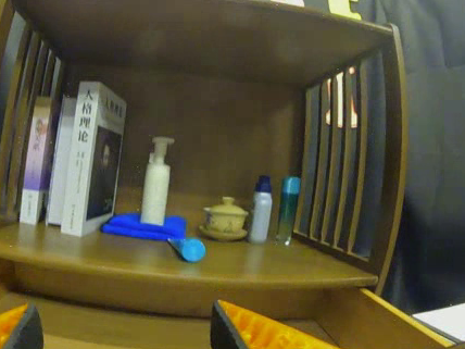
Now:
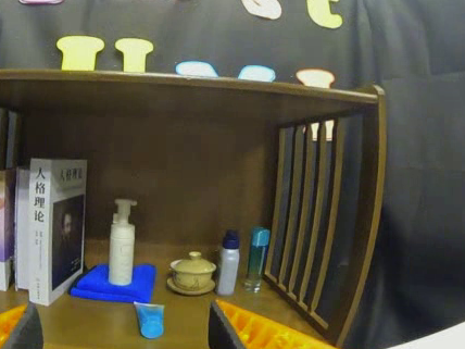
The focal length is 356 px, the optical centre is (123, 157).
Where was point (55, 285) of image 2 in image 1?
[89, 217]
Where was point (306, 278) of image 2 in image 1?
[339, 226]
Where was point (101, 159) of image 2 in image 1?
[138, 107]
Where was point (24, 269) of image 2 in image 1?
[59, 197]
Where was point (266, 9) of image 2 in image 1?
[290, 3]
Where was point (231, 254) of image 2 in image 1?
[264, 198]
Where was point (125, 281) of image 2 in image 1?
[158, 221]
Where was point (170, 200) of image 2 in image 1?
[203, 150]
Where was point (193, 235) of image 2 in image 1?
[224, 188]
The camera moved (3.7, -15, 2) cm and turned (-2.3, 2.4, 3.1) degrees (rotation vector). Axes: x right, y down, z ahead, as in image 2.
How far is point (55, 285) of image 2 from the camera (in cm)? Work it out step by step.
Same point in image 1: (89, 217)
Lens distortion: too large to triangulate
Estimated depth: about 52.9 cm
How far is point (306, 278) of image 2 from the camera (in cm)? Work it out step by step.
Same point in image 1: (339, 226)
Lens distortion: too large to triangulate
Estimated depth: about 48.8 cm
